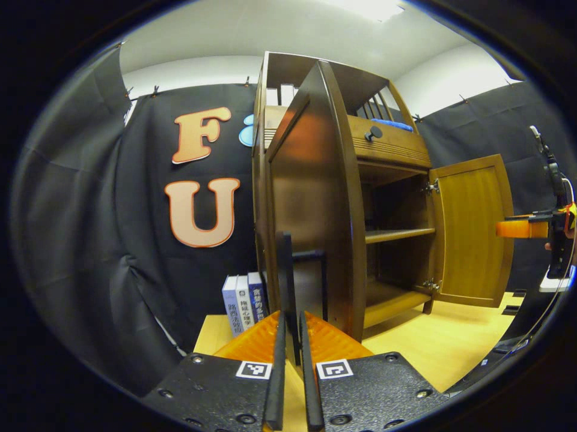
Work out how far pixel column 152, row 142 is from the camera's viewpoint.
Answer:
26.4 in
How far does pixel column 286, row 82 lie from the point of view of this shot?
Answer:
25.1 in
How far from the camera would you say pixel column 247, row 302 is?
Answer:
18.0 in
